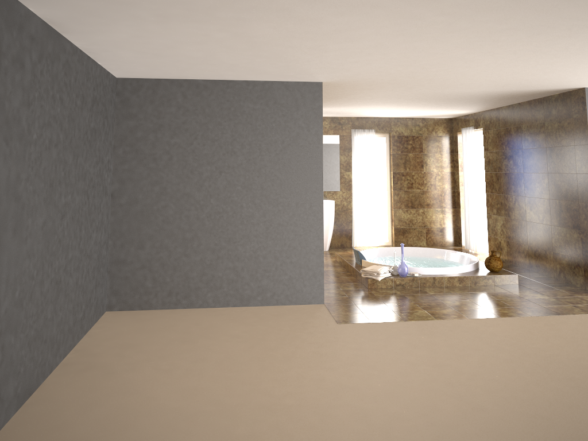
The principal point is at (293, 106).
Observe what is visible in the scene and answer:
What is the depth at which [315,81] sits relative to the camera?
5807 millimetres

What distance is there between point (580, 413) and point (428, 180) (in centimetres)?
679

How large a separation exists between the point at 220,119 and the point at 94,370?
2730 millimetres

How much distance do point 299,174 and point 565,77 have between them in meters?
3.18

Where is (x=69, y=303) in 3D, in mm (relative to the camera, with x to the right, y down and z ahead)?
(-1826, 1605, 4040)

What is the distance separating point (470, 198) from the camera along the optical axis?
29.7ft

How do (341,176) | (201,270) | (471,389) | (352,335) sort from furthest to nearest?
(341,176), (201,270), (352,335), (471,389)

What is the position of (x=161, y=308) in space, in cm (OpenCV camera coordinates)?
(-142, 215, 529)

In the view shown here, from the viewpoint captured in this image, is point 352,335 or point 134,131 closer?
point 352,335

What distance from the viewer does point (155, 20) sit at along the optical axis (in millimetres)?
3407

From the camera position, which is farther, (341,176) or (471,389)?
(341,176)

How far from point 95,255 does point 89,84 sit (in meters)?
1.66

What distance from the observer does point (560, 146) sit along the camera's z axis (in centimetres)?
668

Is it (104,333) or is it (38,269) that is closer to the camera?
(38,269)

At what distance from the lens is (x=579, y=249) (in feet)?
20.6

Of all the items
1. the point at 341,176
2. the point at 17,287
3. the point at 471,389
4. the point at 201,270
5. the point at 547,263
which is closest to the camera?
the point at 17,287

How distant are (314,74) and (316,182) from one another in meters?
1.25

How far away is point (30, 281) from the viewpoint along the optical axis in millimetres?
3248

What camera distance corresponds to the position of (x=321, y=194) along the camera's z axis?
565 centimetres

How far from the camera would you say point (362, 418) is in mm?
2985

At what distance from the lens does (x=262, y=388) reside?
3392 mm

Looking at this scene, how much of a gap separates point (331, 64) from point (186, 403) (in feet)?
9.98

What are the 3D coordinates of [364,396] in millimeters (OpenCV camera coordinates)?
(463, 1912, 3270)
